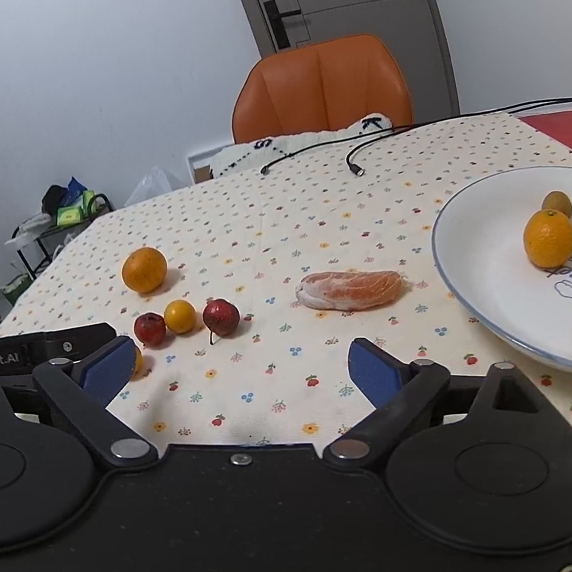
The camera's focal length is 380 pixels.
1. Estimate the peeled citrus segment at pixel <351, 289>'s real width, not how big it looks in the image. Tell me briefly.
I'd estimate 0.026 m.
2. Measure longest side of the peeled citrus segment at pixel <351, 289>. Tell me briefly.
0.074 m.
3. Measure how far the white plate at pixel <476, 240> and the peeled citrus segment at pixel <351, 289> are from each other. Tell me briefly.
I'd say 0.097 m.
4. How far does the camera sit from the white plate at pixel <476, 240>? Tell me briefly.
Approximately 0.220 m.
